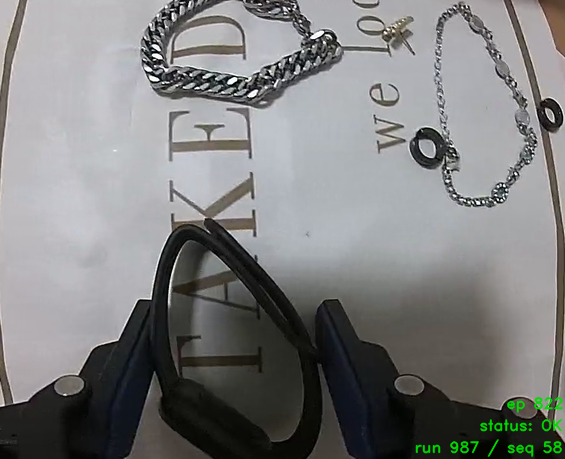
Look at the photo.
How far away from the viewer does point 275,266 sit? 12.7 cm
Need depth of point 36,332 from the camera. 12.0 cm
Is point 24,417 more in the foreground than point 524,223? yep
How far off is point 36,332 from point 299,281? 9.4 cm
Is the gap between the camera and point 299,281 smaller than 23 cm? yep
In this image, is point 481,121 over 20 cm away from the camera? nope
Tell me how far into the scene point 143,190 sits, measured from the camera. 12.6 cm
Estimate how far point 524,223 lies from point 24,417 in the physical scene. 16.7 cm
